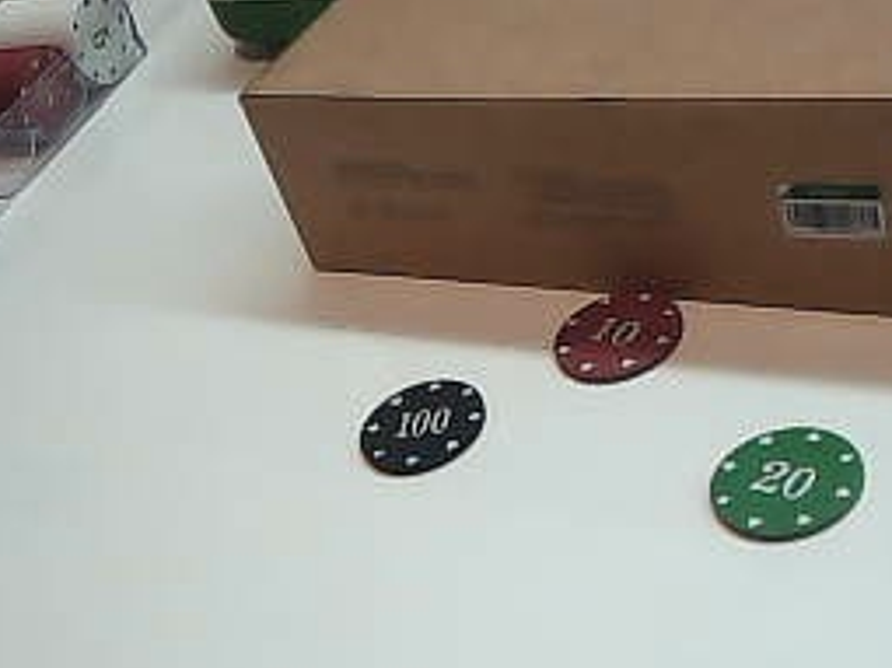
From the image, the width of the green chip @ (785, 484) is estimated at 0.037 metres.
